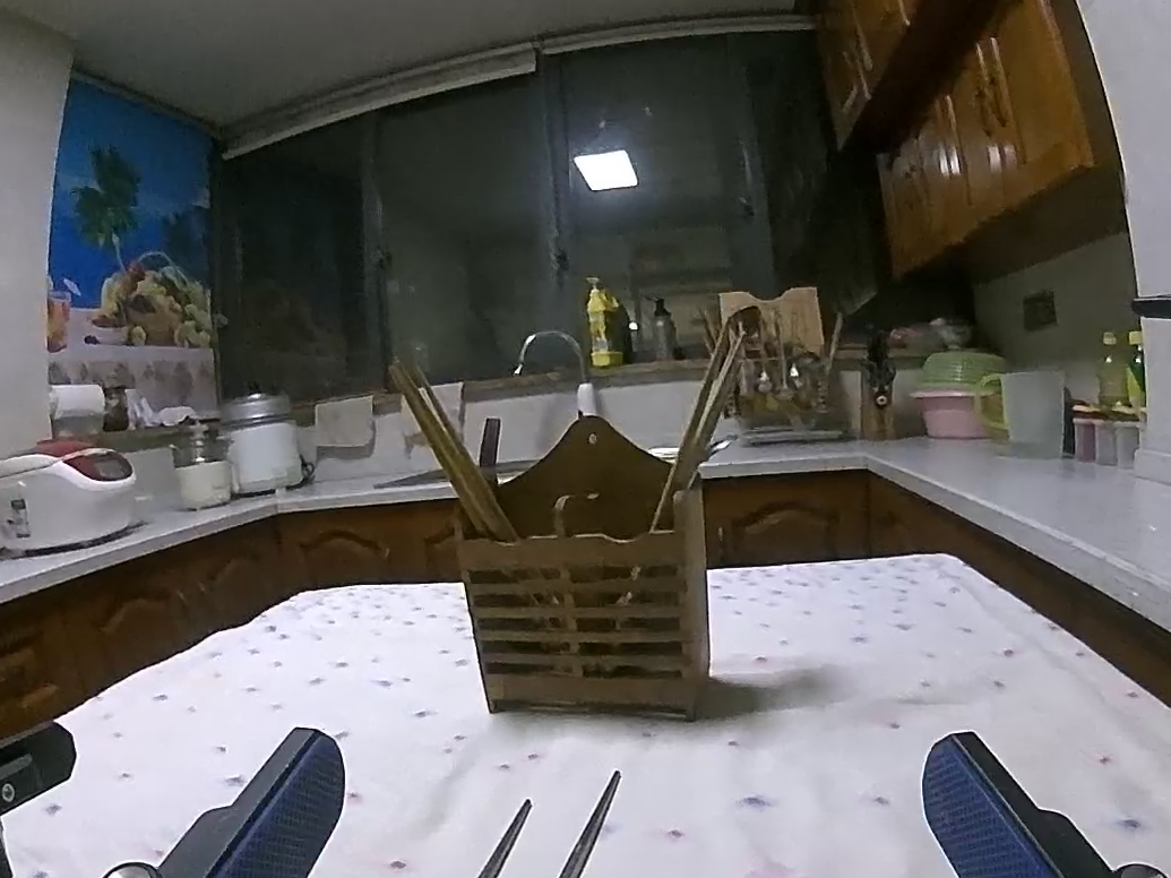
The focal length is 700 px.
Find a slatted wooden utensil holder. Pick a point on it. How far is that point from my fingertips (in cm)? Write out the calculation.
Where the fingertips would meet: at (635, 725), depth ≈ 12.9 cm
Slatted wooden utensil holder: at (592, 611), depth ≈ 41.7 cm
Forward = object depth - fingertip depth = 41.7 - 12.9 = 28.8 cm
Right of the fingertips ≈ -2.3 cm
Down from the fingertips ≈ 1.1 cm
Distance = sqrt(forward^2 + right^2 + down^2) = sqrt(28.8^2 + (-2.3)^2 + 1.1^2) = 28.9 cm
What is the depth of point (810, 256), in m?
2.03
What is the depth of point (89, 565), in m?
0.98
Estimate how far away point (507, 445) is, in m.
2.07
